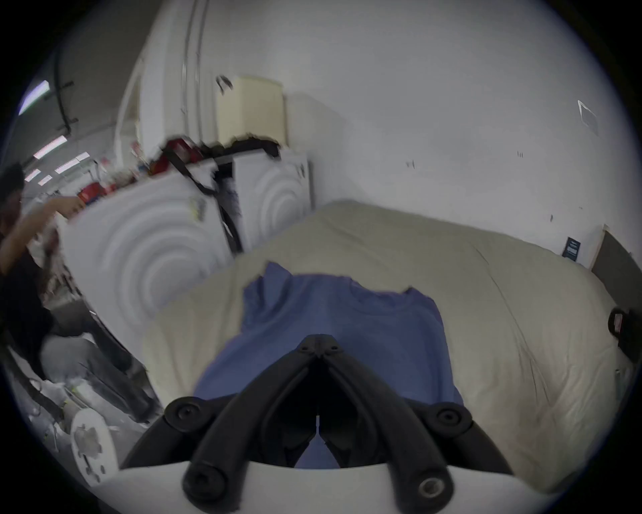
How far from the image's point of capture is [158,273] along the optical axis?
438 millimetres

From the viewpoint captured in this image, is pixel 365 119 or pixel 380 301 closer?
pixel 380 301

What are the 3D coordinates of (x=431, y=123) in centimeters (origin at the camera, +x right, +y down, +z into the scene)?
(56.9, -69.5, 70.9)

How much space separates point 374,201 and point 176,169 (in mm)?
1007

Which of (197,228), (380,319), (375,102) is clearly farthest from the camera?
(375,102)

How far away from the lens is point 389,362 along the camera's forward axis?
0.269 meters

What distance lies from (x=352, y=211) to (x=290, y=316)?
66.7 cm

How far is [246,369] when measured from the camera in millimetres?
266

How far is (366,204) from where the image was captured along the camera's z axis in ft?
3.240

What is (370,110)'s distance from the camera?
2.688 feet

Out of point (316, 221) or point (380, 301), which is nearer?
point (380, 301)

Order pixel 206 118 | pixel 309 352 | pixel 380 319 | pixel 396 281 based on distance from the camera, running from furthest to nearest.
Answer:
pixel 206 118, pixel 396 281, pixel 380 319, pixel 309 352

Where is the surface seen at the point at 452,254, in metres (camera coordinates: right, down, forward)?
(0.434, -0.013, 0.533)

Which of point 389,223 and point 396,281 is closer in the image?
point 396,281

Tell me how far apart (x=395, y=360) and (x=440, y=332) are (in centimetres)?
10.8

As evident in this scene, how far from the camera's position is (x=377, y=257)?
538 mm

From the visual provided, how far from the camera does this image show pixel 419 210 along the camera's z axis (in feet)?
3.216

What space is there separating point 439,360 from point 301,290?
12.59 inches

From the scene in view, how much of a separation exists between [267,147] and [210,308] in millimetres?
710

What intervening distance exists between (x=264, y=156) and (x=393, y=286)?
0.736 metres

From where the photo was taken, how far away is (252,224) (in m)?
0.774

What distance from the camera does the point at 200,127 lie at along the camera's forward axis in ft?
3.243

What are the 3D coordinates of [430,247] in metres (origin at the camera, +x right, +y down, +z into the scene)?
(0.368, -0.034, 0.575)
